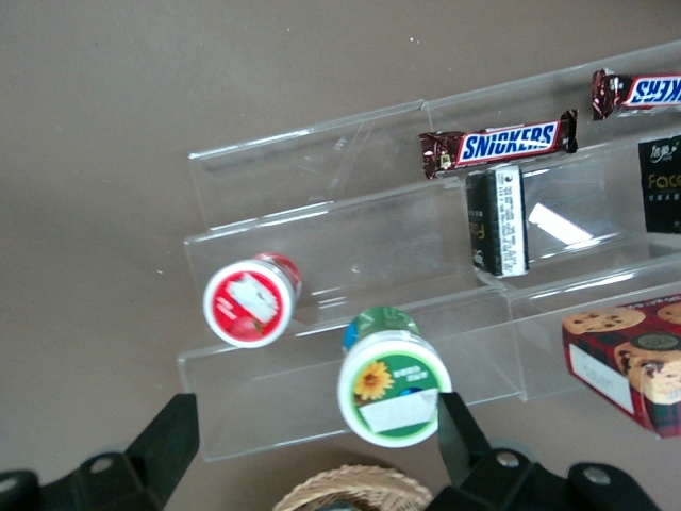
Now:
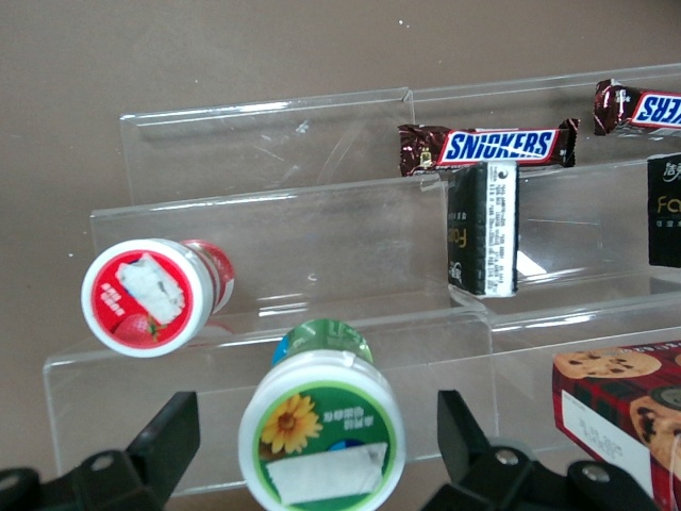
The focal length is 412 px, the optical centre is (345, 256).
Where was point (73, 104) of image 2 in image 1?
[147, 148]
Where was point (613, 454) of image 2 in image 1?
[607, 387]
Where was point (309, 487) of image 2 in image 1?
[388, 420]
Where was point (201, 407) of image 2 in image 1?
[295, 380]
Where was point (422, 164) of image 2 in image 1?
[443, 165]
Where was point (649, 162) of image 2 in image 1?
[639, 145]
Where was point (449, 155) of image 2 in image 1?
[465, 156]
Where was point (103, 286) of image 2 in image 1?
[219, 300]
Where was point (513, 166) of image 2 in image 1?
[516, 171]
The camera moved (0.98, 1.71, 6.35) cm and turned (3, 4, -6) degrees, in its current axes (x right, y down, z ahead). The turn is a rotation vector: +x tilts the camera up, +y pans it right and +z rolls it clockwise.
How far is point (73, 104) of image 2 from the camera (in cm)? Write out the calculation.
Match in image 1: (147, 148)
Lens distortion: small
Corrected for the turn = (147, 148) rotated by (-3, -4, 6) degrees = (125, 145)
Shift in x = 125 − 73 = 52 px
Pixels from centre = 125 − 345 = -220 px
Depth = (focal length × move right − pixels from centre × move ahead) ÷ shift = (412 × 0.98 − (-220) × 6.35) ÷ 52 = (403.76 − (-1397)) ÷ 52 = 1800.76 ÷ 52 = 34.6 cm
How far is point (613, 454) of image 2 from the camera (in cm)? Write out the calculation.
Match in image 1: (607, 387)
Lens distortion: small
Corrected for the turn = (607, 387) rotated by (-3, -4, 6) degrees = (557, 430)
Shift in x = 557 − 613 = -56 px
Pixels from centre = 557 − 345 = 212 px
Depth = (focal length × move right − pixels from centre × move ahead) ÷ shift = (412 × 0.98 − 212 × 6.35) ÷ (-56) = (403.76 − 1346.2) ÷ (-56) = -942.44 ÷ (-56) = 16.8 cm
